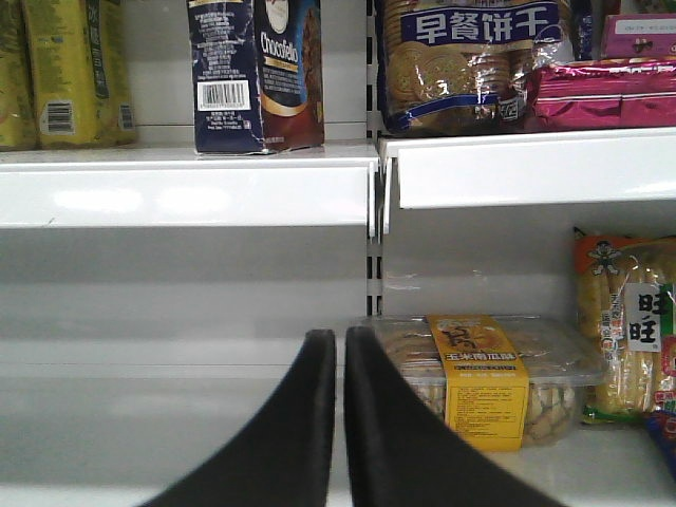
Comparing distances from the fingertips to the yellow label at pixel (x=487, y=375) and to the box at pixel (x=257, y=48), the shorter one belongs to the box.
